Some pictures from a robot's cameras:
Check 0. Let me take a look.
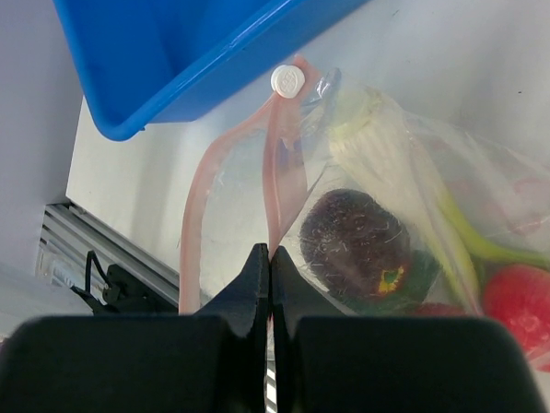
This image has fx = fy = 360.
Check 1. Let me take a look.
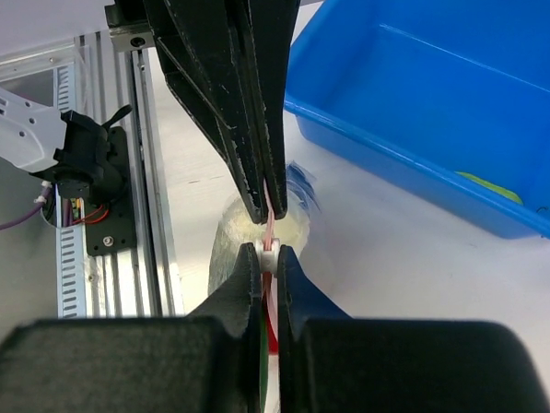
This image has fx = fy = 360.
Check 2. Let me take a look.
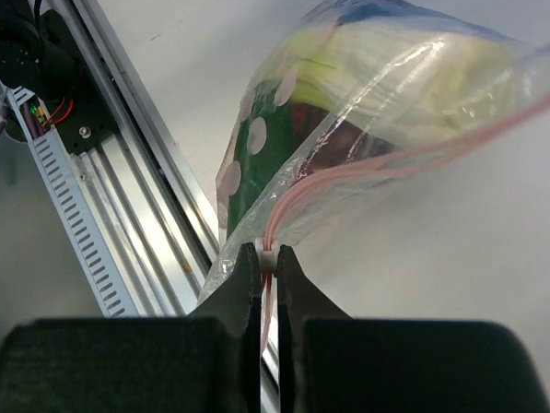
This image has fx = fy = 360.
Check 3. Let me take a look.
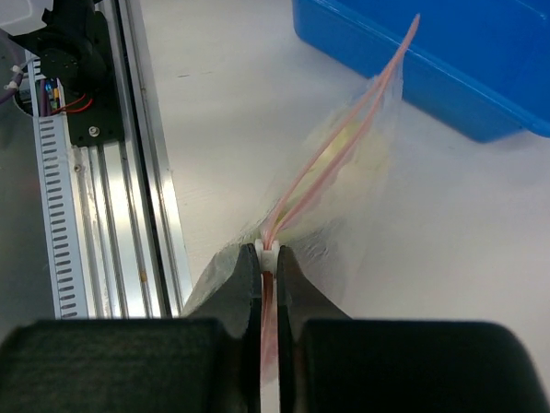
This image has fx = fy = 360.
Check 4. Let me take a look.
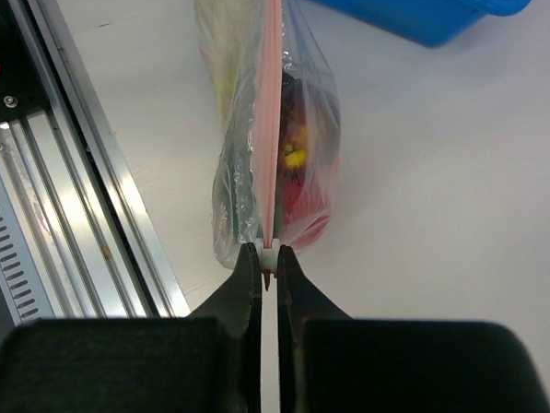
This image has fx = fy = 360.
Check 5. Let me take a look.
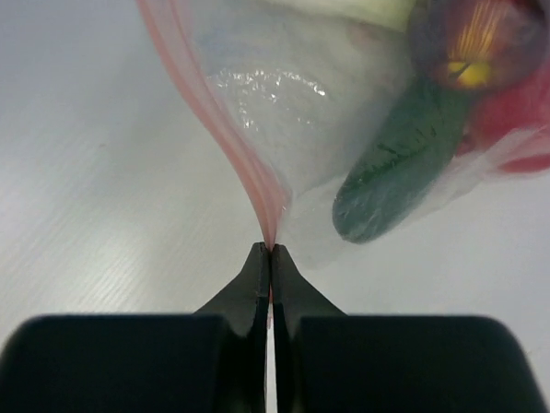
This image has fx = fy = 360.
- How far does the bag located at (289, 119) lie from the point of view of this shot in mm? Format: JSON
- {"value_mm": 245}
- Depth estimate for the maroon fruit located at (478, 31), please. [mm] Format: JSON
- {"value_mm": 195}
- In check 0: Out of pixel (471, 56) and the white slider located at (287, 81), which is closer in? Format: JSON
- {"value": "white slider located at (287, 81)"}
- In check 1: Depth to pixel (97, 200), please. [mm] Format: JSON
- {"value_mm": 506}
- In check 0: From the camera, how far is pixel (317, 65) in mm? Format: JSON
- {"value_mm": 399}
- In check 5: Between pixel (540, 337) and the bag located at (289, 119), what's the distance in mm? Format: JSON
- {"value_mm": 318}
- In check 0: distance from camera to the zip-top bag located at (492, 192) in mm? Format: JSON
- {"value_mm": 319}
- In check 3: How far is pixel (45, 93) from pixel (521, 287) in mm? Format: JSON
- {"value_mm": 705}
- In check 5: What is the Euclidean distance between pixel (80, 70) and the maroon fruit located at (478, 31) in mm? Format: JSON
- {"value_mm": 228}
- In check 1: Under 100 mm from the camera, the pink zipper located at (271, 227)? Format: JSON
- {"value": false}
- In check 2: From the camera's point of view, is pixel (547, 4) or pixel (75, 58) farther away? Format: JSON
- {"value": "pixel (75, 58)"}
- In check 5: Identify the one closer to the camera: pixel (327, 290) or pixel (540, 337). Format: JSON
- {"value": "pixel (327, 290)"}
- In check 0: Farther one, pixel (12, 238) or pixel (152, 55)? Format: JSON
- {"value": "pixel (12, 238)"}
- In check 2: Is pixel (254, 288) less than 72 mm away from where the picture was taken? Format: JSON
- {"value": false}
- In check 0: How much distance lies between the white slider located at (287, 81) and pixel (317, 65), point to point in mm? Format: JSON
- {"value_mm": 242}
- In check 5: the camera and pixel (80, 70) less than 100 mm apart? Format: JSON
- {"value": false}
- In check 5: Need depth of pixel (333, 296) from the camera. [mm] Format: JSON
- {"value_mm": 273}
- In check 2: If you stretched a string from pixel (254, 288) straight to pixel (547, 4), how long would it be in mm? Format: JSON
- {"value_mm": 446}
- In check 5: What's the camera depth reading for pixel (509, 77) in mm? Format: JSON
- {"value_mm": 212}
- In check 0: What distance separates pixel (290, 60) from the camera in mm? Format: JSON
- {"value_mm": 413}
